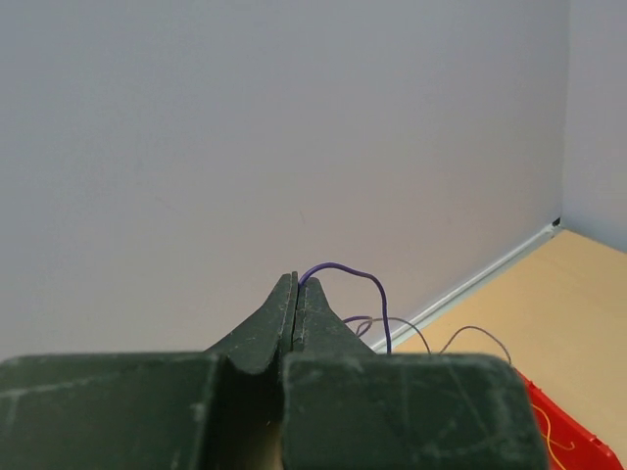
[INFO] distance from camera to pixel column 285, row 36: 43.8 centimeters
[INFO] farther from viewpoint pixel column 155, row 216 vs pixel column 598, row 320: pixel column 598, row 320
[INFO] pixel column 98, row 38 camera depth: 36.4 centimeters
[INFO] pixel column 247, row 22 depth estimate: 41.4 centimeters
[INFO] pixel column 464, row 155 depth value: 63.8 centimeters
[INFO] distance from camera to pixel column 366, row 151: 55.4 centimeters
